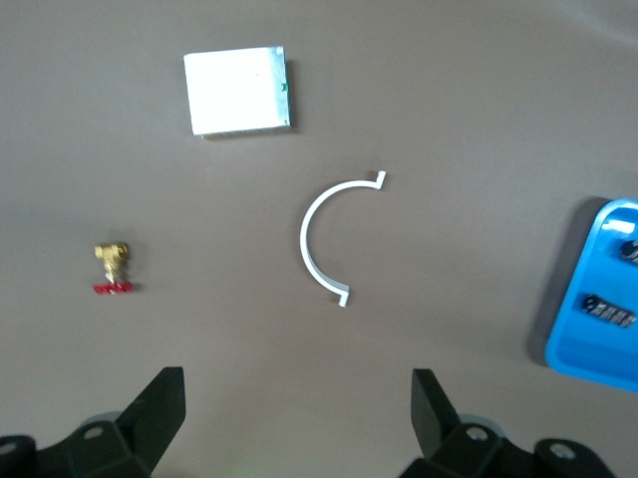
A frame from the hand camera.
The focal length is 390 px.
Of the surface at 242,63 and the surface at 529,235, the surface at 529,235 is lower.
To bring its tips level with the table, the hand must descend 41 cm.
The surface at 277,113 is 4 cm above the table.
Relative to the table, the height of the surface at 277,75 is 4 cm.
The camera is 56 cm above the table.
